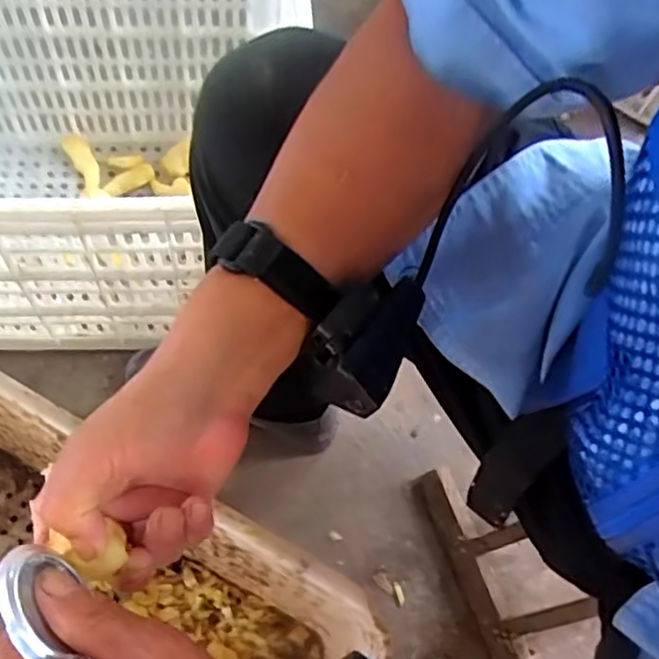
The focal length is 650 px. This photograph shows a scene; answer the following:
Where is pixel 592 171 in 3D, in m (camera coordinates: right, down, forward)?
(0.151, -0.089, 0.426)

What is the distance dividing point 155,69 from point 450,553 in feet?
2.352

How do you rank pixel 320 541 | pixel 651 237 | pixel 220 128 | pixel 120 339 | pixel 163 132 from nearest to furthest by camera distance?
pixel 651 237
pixel 220 128
pixel 320 541
pixel 120 339
pixel 163 132

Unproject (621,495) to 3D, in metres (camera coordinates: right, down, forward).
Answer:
(0.125, 0.073, 0.293)

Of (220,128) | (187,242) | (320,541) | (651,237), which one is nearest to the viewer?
(651,237)

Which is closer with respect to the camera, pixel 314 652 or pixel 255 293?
pixel 255 293

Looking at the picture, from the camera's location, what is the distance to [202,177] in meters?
0.422

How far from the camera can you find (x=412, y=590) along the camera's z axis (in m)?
0.732

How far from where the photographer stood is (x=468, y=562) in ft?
2.420

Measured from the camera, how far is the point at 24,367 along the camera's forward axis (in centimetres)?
80.1

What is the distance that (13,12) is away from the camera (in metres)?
0.763

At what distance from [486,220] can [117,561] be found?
285 millimetres

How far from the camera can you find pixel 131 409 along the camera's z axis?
0.905 ft

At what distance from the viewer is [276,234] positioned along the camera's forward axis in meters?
0.316

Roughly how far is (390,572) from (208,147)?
1.740 feet

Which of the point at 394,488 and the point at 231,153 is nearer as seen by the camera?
the point at 231,153

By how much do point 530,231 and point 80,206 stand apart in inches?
13.93

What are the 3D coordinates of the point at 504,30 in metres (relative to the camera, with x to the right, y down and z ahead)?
(0.072, -0.125, 0.314)

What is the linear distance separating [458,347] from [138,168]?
629 millimetres

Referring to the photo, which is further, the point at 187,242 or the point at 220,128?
the point at 187,242

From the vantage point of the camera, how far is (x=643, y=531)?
28.7cm

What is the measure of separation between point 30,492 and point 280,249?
0.555 meters

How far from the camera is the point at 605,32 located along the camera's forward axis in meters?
0.286
